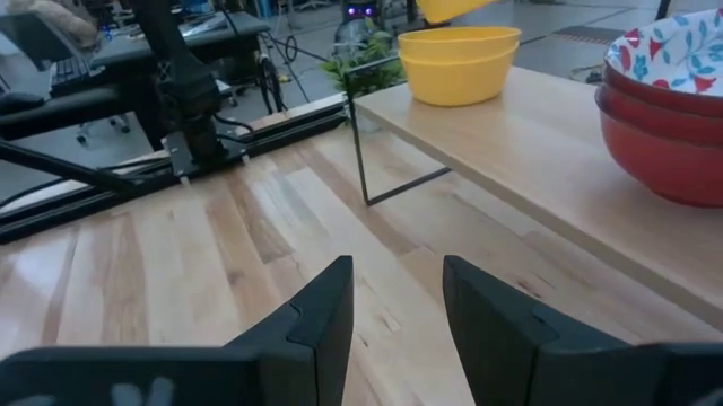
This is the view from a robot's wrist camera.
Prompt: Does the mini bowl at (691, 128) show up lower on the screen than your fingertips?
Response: No.

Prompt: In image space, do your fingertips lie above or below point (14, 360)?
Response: Above.

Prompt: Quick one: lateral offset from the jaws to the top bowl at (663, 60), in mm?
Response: Right 176 millimeters.

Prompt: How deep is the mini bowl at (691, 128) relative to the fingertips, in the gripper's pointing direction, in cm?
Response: 6.7 centimeters.

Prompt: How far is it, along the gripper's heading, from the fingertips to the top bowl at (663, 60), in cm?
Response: 14.8 centimeters.

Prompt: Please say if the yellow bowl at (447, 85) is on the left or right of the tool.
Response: Right.

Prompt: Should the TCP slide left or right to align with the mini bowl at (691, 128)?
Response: Right.

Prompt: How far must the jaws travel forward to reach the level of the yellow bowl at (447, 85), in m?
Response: 0.277 meters.

